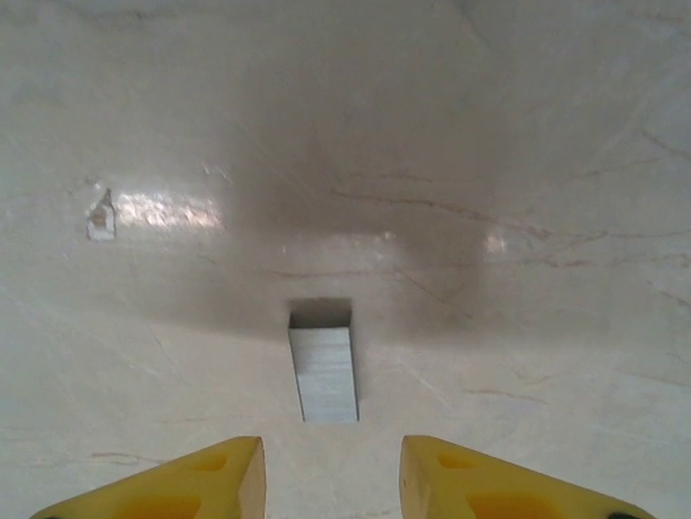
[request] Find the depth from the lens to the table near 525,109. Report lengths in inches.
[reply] 3.3 inches, roughly.
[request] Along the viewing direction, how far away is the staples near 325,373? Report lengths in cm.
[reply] It's 11.2 centimeters away.
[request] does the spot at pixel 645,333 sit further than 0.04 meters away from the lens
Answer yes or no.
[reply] yes
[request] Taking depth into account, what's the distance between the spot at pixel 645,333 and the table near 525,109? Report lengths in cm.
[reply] Roughly 5.5 centimeters.
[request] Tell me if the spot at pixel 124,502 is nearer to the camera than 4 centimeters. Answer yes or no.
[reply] no
